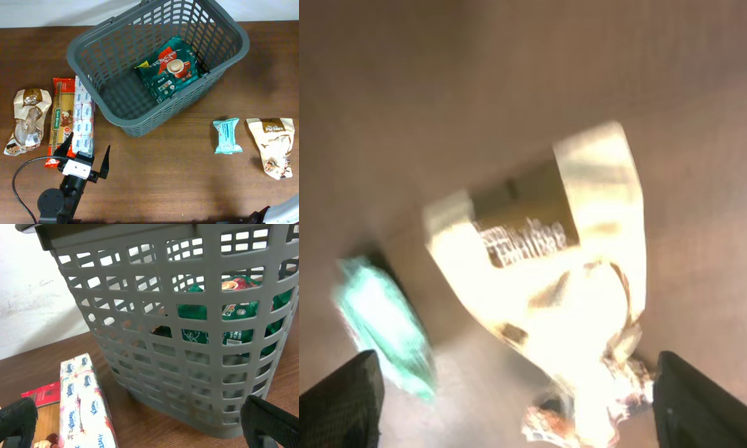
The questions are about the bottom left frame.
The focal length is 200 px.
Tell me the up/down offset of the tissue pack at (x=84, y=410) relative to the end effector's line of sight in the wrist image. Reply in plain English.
Estimate: 11.9 centimetres down.

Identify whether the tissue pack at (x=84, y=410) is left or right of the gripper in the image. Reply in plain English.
Going by the photo, left.

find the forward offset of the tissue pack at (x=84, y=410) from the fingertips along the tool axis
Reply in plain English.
11.3 centimetres along the approach axis.

